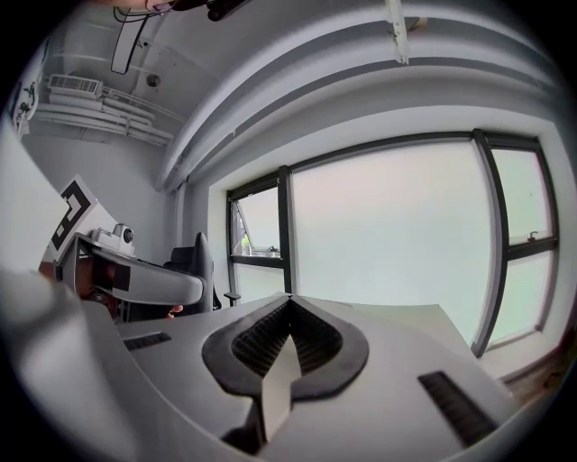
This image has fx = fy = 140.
camera depth of the spot at pixel 312,215 (meters) ... 1.125
camera depth of the spot at pixel 280,187 (meters) ... 1.192
farther-by the spot at pixel 323,221 vs the spot at pixel 207,278 (meters) ... 0.964
the spot at pixel 398,302 compared to the spot at pixel 249,271, nearer ... spot at pixel 398,302
